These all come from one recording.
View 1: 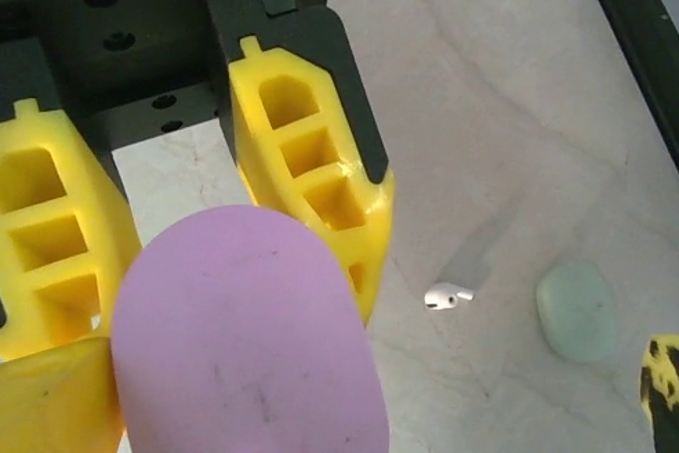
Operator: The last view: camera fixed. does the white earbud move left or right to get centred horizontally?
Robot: Left
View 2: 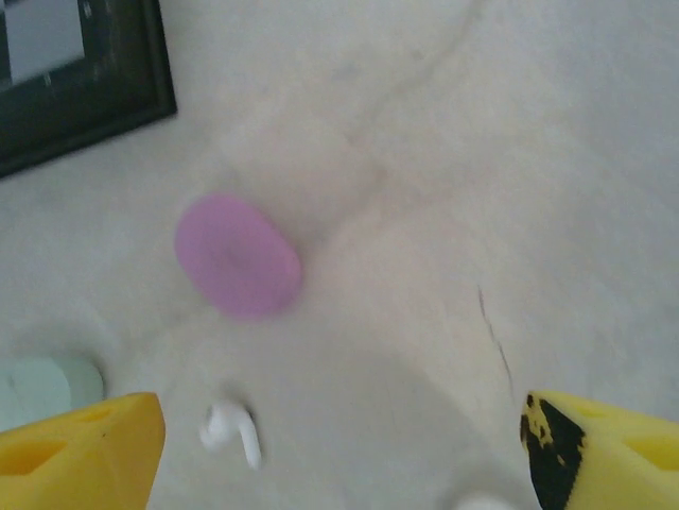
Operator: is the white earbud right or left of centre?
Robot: Left
